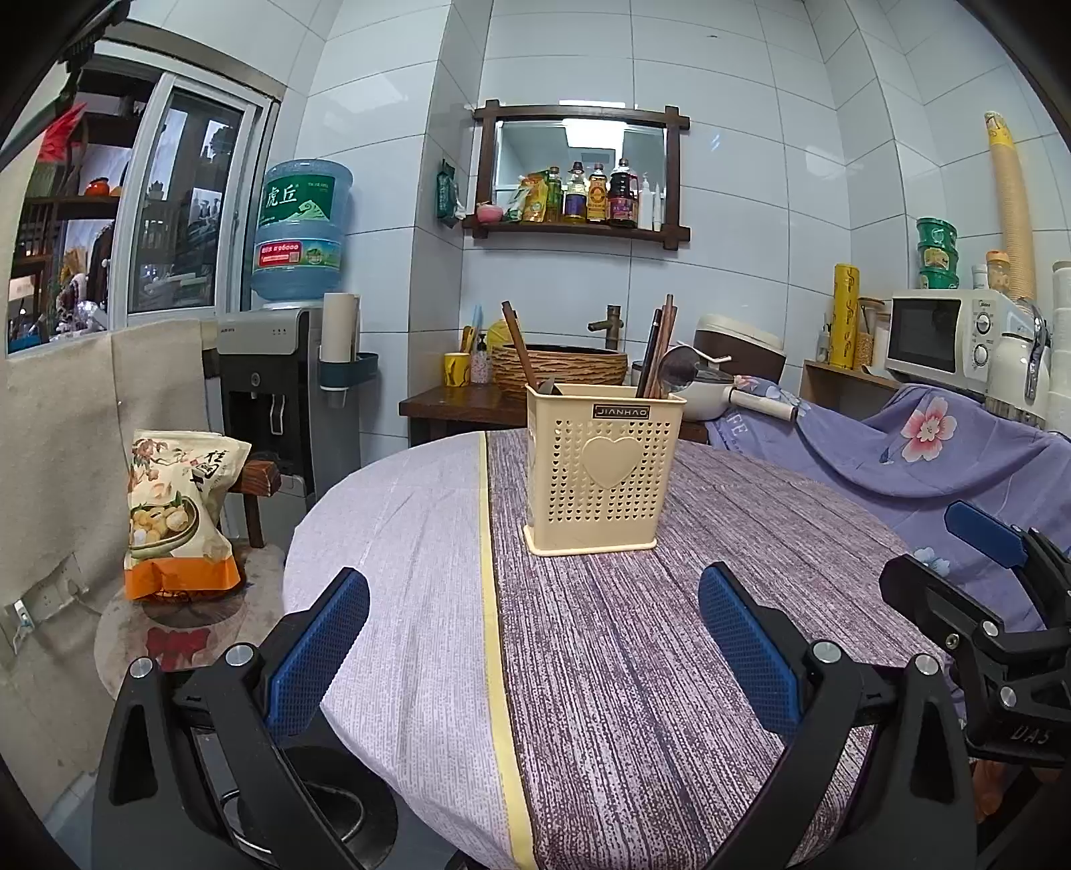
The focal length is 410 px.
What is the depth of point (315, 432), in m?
0.93
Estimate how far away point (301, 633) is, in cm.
7.4
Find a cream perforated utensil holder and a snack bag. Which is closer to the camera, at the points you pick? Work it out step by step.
Cream perforated utensil holder: pixel (600, 445), depth ≈ 35.6 cm
Snack bag: pixel (184, 475), depth ≈ 39.8 cm
Compare the depths: 35.6 < 39.8
Closer: cream perforated utensil holder
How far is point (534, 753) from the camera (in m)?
0.18
